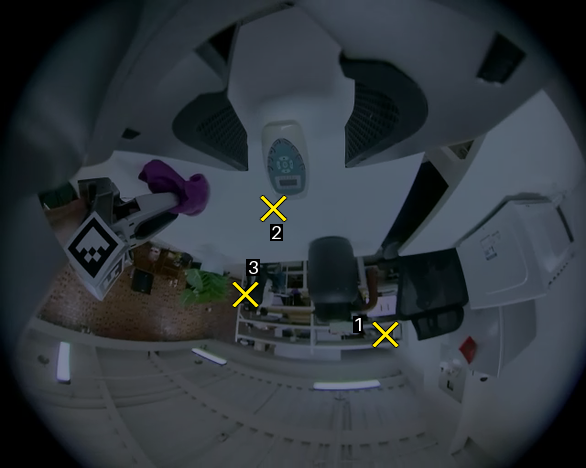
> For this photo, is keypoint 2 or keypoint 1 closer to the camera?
keypoint 2
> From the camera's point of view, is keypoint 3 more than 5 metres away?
no
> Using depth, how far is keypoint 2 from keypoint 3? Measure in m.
approximately 2.45 metres
